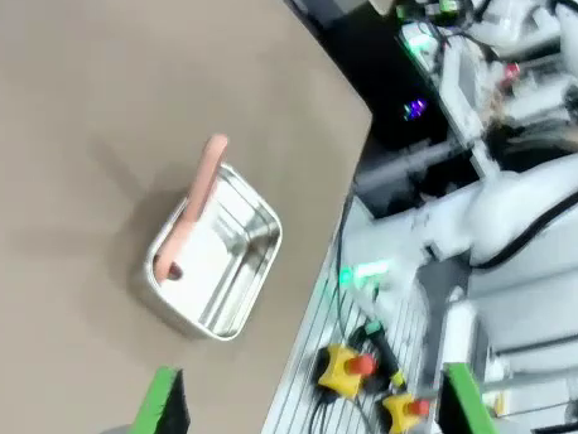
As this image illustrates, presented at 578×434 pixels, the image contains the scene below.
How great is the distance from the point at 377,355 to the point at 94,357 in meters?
0.666

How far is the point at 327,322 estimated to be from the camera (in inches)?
35.09

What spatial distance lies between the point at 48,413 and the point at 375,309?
76.4cm

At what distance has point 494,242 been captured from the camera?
30.27 inches

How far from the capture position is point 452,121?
6.295 ft

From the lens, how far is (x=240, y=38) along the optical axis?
72.0 centimetres

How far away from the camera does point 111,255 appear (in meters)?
0.444

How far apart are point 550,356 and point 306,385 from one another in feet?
6.746

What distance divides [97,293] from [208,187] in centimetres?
15.2

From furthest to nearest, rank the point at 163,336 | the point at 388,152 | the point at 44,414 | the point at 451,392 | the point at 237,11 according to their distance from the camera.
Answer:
the point at 388,152 > the point at 237,11 > the point at 163,336 > the point at 44,414 > the point at 451,392

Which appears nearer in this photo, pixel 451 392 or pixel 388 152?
pixel 451 392

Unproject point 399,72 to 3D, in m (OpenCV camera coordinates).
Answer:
(0.605, -0.810, 2.419)

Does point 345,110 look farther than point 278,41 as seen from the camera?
Yes

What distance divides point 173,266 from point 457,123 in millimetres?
1793

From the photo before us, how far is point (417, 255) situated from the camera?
916 mm

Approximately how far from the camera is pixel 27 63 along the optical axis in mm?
427

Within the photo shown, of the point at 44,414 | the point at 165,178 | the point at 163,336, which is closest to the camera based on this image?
the point at 44,414

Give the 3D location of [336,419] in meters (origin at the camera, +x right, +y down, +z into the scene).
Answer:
(0.089, 0.386, 0.813)

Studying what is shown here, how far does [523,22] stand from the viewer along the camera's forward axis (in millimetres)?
907

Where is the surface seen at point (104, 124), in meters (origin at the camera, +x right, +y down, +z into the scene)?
(-0.208, -0.106, 0.483)

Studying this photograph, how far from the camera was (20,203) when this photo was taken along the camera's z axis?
0.386m

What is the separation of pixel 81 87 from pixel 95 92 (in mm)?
18

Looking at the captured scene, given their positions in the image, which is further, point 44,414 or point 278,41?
point 278,41
